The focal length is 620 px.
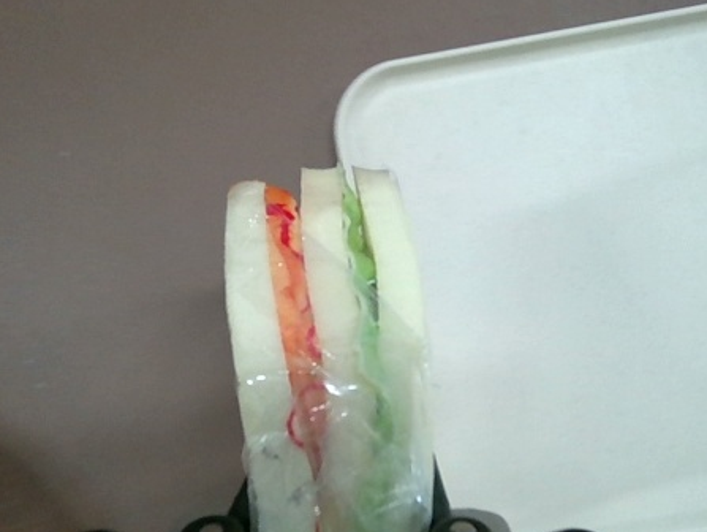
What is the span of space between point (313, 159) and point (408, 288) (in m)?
0.19

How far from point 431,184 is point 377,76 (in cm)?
5.9

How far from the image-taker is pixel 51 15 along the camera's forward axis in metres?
0.33

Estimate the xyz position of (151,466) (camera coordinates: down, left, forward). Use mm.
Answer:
(104, 105, 323)

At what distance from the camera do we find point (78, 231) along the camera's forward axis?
0.33m

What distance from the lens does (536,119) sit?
30.2 cm

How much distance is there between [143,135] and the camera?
326 mm

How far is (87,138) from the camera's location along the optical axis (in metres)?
0.33

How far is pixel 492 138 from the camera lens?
0.30m

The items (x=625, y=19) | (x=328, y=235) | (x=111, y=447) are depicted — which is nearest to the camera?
(x=328, y=235)

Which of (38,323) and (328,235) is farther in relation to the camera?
(38,323)

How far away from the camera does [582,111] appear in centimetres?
30.0

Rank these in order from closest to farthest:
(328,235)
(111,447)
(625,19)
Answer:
(328,235) → (625,19) → (111,447)

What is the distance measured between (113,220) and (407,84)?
0.546 feet

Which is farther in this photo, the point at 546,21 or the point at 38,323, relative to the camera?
the point at 38,323

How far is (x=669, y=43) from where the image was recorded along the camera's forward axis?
0.971 ft

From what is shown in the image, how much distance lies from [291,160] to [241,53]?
6.1 cm

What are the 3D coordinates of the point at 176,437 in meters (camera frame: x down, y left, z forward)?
(0.089, 0.091, 0.322)

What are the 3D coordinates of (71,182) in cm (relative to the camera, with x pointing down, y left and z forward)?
(-4.3, 14.5, 33.0)

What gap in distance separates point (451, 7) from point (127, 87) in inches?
6.74

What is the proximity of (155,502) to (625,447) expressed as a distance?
0.24 m

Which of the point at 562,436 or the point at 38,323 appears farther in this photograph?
the point at 38,323

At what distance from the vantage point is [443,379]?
304 millimetres
